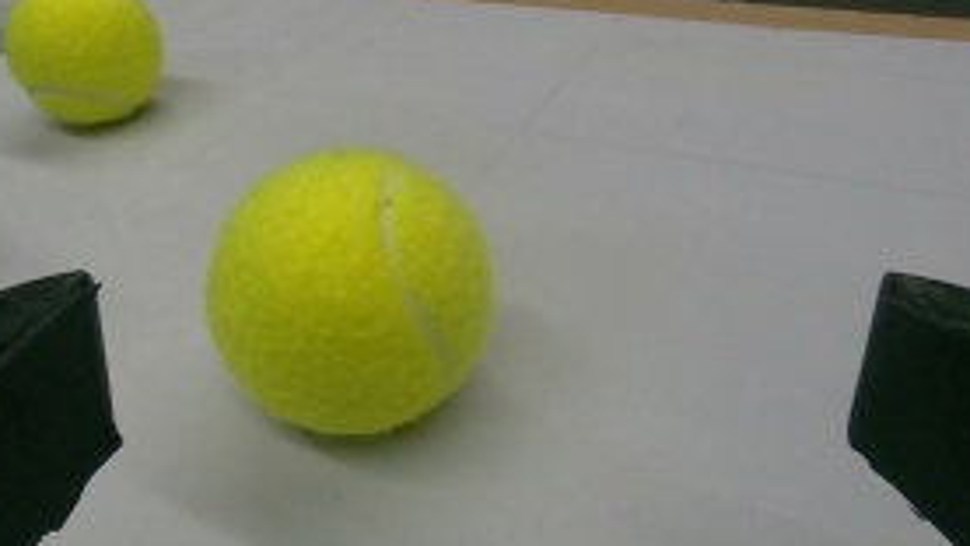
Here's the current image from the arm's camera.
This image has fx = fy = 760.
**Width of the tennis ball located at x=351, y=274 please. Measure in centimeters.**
6.2 cm.

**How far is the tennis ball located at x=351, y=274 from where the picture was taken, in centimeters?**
15.0 cm.

